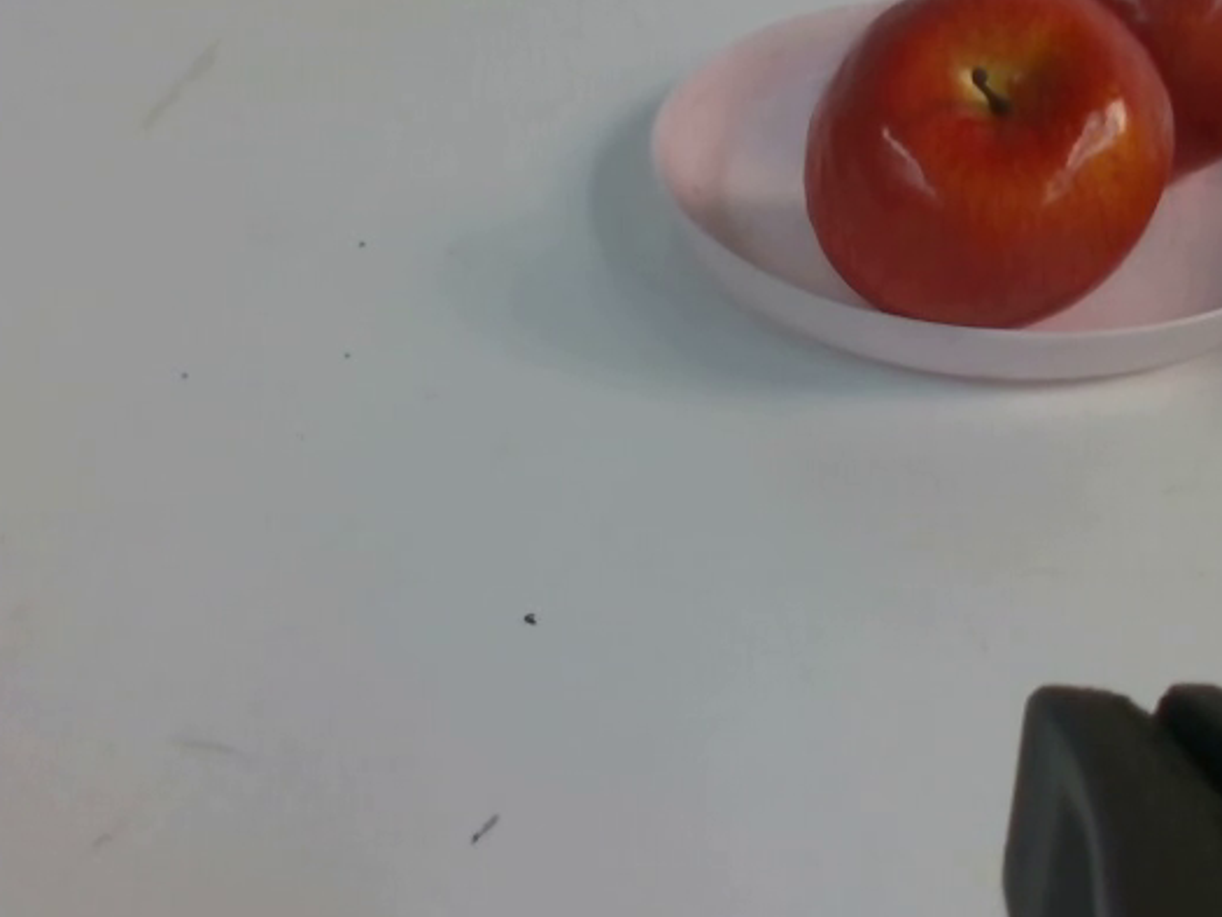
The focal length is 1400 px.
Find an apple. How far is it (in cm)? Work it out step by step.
Position in the image: (989, 138)
Endpoints: (808, 150), (1171, 150)
Apparent span = 1171 - 808 = 363 px
True span ≈ 7.8 cm
Depth = focal length × true span / apparent span = 1400 × 7.8 / 363 = 30.1 cm
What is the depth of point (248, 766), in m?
0.272
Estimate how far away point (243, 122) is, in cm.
46.9
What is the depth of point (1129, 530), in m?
0.301
